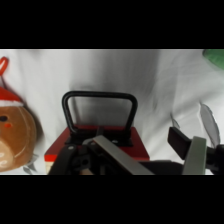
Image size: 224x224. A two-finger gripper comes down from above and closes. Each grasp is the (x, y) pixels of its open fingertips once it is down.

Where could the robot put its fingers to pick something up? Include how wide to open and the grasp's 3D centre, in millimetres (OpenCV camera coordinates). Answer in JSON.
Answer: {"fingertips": [[101, 102], [111, 81]], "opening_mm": 40, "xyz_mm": [-10, -36, 202]}

